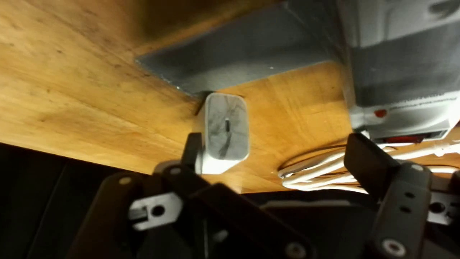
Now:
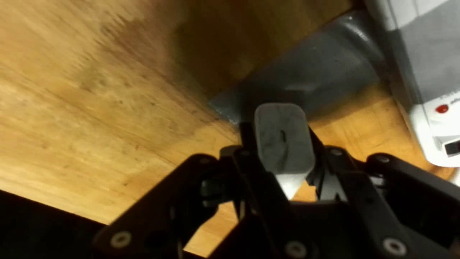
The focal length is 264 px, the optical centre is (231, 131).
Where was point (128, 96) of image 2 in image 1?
[21, 39]
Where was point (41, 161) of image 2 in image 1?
out of view
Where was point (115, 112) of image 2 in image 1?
[6, 55]
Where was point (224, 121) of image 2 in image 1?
[156, 78]
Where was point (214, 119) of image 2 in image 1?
[144, 75]
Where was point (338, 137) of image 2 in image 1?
[280, 103]
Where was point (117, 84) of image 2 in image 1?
[1, 25]
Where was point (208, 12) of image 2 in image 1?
out of view
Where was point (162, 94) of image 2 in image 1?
[70, 43]
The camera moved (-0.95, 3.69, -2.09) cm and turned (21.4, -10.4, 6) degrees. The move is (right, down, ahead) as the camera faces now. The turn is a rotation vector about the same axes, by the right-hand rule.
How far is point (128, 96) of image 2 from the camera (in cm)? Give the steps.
Match in image 1: (21, 39)
Lens distortion: small
With the camera's turn undone = (21, 39) rotated by (-21.4, 10.4, -6) degrees = (94, 162)
Disparity in y = 162 − 96 = 66 px
Pixels from centre = 162 − 131 = 31 px
Depth = (focal length × move down − pixels from centre × move ahead) ÷ disparity = (264 × 3.69 − 31 × (-2.09)) ÷ 66 = (974.16 − (-64.79)) ÷ 66 = 1038.95 ÷ 66 = 15.7 cm
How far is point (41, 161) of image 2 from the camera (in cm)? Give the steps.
Match in image 1: out of view, so can't triangulate
Depth by eye ≈ 20.5 cm
